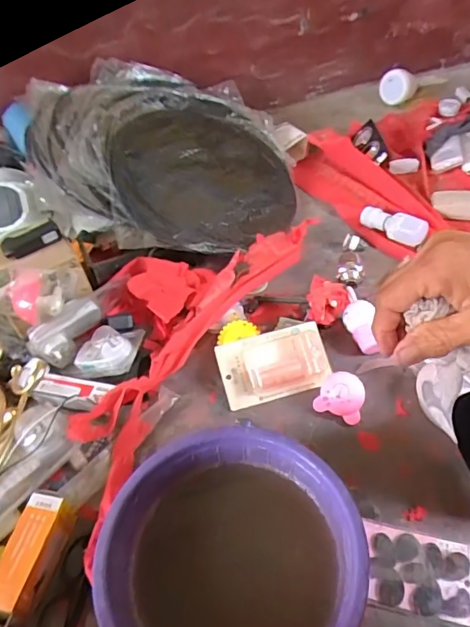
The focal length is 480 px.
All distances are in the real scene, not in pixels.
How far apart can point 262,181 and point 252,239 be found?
0.635 feet

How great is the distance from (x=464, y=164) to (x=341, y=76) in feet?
1.788

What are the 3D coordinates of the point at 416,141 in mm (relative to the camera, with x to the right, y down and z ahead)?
(480, -454, 1267)

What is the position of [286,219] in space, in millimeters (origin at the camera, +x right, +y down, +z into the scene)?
(121, -219, 1116)

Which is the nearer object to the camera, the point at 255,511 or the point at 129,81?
the point at 255,511

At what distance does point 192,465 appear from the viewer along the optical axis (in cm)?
63.1

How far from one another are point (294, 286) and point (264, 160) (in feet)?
1.204

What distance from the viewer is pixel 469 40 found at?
5.518ft

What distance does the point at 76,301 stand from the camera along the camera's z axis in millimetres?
848

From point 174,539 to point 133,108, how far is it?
0.915 m

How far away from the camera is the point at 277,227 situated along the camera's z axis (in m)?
1.100

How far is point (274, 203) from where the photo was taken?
1105 millimetres

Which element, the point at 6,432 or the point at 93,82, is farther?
the point at 93,82

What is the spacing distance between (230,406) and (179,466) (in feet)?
0.551

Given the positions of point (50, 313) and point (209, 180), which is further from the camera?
point (209, 180)

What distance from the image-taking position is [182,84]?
47.14 inches

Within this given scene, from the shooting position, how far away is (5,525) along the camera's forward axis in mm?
646

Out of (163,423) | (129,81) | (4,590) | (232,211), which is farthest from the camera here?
(129,81)

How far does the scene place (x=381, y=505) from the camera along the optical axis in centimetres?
64.4

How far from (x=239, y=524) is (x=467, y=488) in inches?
12.25

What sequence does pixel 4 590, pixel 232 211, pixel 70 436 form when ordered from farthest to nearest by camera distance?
1. pixel 232 211
2. pixel 70 436
3. pixel 4 590

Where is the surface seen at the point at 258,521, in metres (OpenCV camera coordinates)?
(0.031, 0.271, 0.624)

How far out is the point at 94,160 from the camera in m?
1.030
